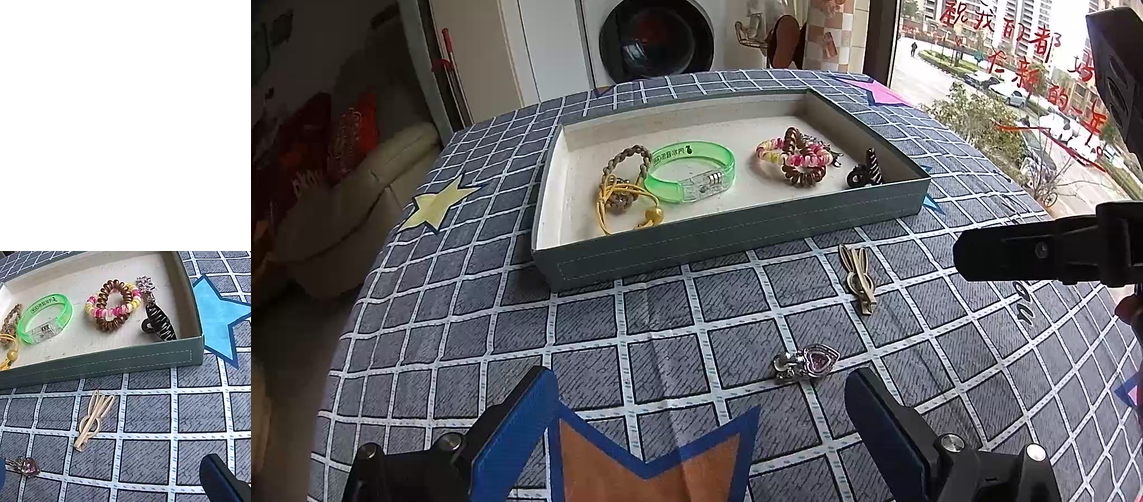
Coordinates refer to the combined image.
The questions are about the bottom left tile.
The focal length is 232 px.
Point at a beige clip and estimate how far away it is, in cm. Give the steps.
Position in the image: (93, 418)
Opposite edges: (78, 451), (104, 394)
Span in pixels = sqrt((104 - 78)^2 + (451 - 394)^2) = 63 px
Physical span: about 5.4 cm
Depth = focal length * physical span / span in pixels = 232 * 5.4 / 63 = 19.9 cm
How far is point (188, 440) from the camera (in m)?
0.16
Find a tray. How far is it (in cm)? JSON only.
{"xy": [89, 365], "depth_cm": 20.1}
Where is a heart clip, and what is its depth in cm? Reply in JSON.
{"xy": [28, 466], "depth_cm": 19.1}
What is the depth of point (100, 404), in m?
0.20
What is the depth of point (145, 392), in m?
0.19
